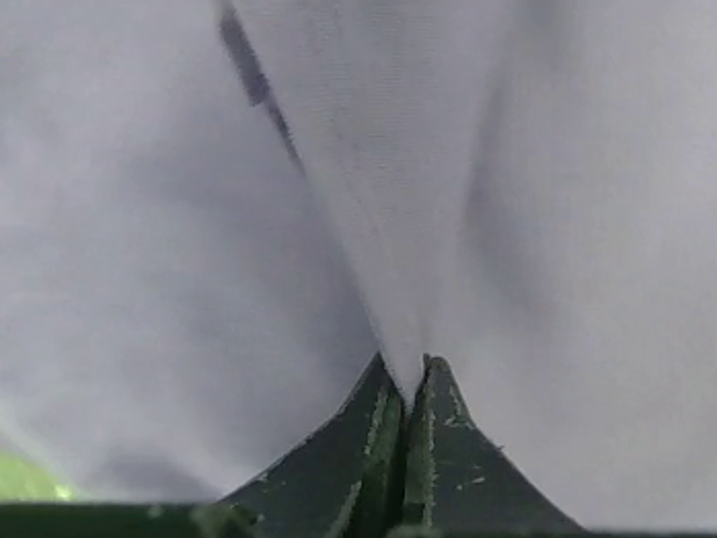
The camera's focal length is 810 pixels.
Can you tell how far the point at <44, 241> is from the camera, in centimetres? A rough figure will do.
21 cm.
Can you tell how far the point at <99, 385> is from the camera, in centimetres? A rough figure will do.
22 cm.
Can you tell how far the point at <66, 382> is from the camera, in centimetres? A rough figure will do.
22 cm.
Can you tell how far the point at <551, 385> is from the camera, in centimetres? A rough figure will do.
23 cm.
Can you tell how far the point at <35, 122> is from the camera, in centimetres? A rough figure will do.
20 cm.
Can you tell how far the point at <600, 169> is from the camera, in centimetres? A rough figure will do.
21 cm.
